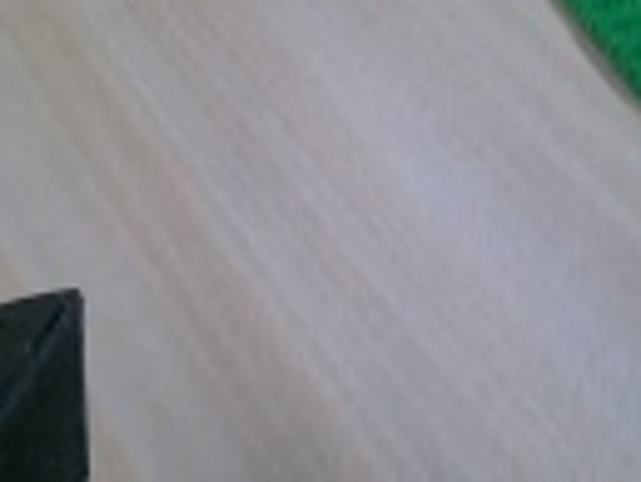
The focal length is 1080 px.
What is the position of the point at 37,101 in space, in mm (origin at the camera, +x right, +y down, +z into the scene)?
(-47, -23, 181)

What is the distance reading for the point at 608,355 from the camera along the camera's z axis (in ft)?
0.501

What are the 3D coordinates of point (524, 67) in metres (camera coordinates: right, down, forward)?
(0.034, -0.029, 0.181)

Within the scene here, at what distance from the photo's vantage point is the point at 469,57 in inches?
7.16

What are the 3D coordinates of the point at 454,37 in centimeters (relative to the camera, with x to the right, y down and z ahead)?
(2.3, -3.4, 18.4)

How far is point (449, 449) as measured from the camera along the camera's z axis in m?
0.146

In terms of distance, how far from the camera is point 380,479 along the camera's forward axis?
0.145 meters

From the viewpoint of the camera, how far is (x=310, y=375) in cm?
15.3

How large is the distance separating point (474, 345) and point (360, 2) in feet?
0.222

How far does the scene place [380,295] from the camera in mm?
159

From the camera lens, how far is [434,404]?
150 millimetres

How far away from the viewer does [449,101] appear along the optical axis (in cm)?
17.7

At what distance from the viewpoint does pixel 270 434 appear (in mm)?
149

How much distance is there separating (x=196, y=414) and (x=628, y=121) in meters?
0.083

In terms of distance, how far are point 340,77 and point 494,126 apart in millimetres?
27

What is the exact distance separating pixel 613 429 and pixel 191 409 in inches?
2.30

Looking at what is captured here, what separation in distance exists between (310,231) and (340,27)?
41 mm
